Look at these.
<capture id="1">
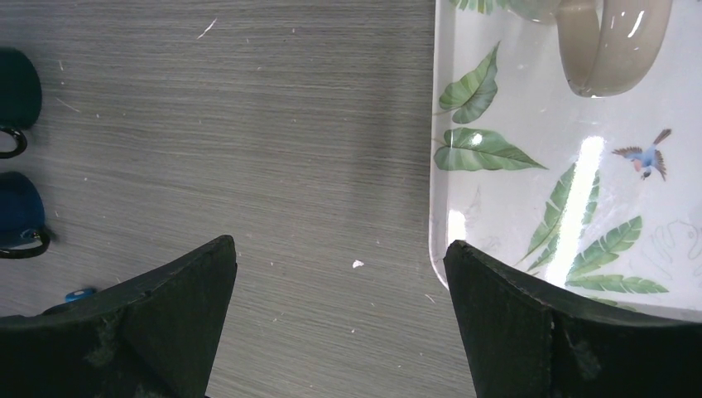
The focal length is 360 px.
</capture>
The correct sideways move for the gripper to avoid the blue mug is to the right.
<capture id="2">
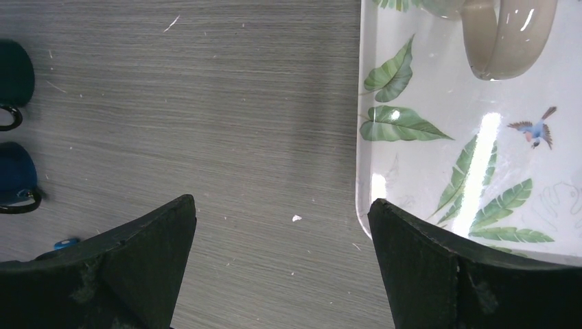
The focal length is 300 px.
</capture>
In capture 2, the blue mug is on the left.
